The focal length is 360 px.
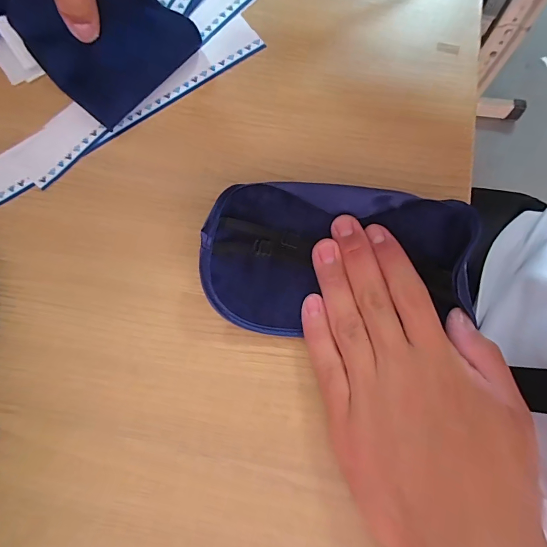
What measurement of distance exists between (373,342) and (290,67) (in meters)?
0.198

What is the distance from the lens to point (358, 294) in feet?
0.655

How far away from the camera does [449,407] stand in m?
0.176

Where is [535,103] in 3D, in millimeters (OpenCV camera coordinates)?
(895, -579, 1231)

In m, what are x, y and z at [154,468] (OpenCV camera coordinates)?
(-0.066, 0.109, 0.201)

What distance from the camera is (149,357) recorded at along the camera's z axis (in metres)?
0.212

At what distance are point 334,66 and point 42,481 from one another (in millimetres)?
318

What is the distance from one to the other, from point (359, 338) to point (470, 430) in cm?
6.6

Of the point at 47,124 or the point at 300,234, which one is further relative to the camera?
the point at 47,124

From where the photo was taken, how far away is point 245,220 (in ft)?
0.695

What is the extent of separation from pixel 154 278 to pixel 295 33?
0.203m

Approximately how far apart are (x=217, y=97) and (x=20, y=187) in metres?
0.144

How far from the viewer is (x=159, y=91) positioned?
0.827 feet

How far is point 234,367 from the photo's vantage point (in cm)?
21.1

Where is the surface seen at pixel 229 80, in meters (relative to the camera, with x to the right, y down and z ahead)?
(-0.031, -0.135, 0.253)

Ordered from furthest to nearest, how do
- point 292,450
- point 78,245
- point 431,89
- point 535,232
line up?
point 535,232 → point 431,89 → point 78,245 → point 292,450

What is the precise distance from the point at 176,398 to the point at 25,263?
0.418 feet

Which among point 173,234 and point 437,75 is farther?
point 437,75

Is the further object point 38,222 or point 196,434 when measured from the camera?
point 38,222

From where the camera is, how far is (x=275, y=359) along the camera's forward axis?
21.2 centimetres

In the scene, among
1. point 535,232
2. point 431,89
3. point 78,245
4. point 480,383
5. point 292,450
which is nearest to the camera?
point 480,383

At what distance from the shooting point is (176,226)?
23.0 cm

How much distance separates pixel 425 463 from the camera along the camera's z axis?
0.548 feet
